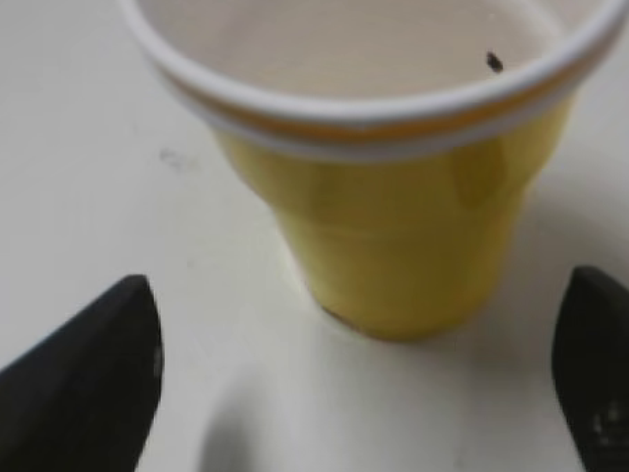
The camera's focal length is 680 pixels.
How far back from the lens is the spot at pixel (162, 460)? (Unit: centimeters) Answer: 14.0 centimeters.
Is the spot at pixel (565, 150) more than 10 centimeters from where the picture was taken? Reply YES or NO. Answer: YES.
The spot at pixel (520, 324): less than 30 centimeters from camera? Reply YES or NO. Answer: YES.
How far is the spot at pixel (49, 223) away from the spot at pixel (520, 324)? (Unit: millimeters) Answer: 115 millimeters.
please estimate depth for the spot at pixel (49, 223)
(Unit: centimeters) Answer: 17.5 centimeters.
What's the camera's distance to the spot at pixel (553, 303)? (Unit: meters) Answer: 0.145 meters.
